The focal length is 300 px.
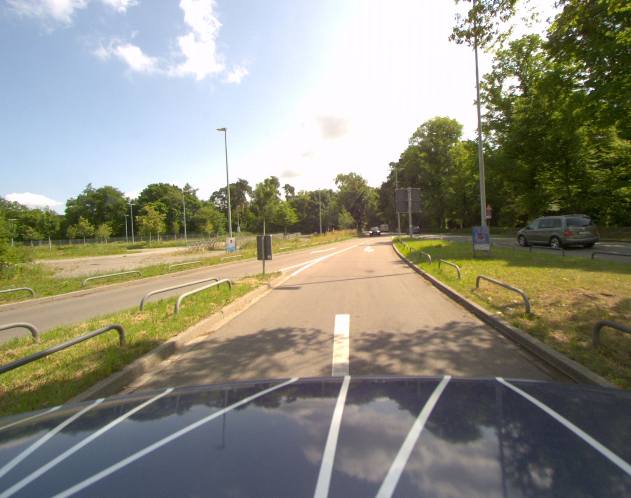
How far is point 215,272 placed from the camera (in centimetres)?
1340

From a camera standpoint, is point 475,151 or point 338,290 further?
point 475,151

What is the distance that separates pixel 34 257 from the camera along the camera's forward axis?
1671 cm

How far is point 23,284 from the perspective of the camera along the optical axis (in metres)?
12.7

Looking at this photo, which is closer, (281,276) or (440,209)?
(281,276)

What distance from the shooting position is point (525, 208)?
3006cm

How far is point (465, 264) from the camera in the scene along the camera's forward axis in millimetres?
9980

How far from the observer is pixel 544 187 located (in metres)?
24.8

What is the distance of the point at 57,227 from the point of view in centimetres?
4889

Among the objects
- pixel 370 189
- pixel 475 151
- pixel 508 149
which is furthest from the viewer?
pixel 370 189

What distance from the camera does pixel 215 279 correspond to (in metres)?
11.3

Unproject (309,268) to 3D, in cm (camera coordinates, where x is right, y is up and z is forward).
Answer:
(-17, -79, 1233)

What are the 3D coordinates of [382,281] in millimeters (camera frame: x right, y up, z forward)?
(2095, -975, 8867)

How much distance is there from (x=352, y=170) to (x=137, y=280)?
69.7 meters

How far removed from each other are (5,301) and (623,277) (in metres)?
15.9

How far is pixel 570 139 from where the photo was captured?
20.4m

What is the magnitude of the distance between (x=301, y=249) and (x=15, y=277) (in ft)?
48.1

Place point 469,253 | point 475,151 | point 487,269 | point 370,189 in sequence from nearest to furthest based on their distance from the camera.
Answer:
1. point 487,269
2. point 469,253
3. point 475,151
4. point 370,189

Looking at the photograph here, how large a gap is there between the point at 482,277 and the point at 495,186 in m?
33.8

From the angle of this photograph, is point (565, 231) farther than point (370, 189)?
No

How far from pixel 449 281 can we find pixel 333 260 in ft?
26.4

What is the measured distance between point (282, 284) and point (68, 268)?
49.5 ft

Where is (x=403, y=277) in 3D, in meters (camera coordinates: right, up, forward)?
(2.92, -0.91, 9.42)
